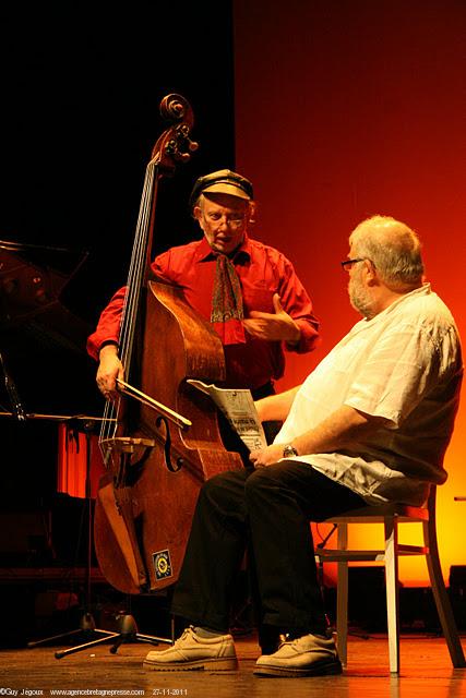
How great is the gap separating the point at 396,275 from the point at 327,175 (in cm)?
574

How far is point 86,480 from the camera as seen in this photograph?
837 cm

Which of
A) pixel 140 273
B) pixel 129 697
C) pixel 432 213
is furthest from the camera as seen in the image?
pixel 432 213

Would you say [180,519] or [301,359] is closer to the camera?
[180,519]

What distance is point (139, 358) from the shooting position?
643 cm

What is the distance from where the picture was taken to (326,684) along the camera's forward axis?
450cm

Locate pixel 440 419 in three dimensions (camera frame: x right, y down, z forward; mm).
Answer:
(548, 186, 5391)

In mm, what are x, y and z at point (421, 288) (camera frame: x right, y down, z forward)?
(516, -166, 5578)

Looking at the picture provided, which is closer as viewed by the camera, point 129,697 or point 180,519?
point 129,697

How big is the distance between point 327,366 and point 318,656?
1098 millimetres

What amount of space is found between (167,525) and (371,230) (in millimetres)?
1043

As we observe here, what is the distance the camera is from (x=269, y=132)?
11.5 metres

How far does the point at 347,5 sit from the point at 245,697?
7.82 meters

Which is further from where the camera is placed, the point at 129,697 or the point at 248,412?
the point at 248,412

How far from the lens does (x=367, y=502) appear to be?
17.4 feet

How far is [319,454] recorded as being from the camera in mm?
5242

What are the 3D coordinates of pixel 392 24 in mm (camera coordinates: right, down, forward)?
(865, -1763, 11078)

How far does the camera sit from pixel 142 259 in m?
6.54

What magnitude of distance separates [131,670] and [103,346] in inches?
64.3

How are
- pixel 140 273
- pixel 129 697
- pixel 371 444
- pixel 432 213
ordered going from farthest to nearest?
pixel 432 213 > pixel 140 273 > pixel 371 444 > pixel 129 697

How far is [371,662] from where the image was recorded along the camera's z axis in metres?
6.23

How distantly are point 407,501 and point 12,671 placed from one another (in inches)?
45.4

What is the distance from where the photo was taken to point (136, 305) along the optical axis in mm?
6453
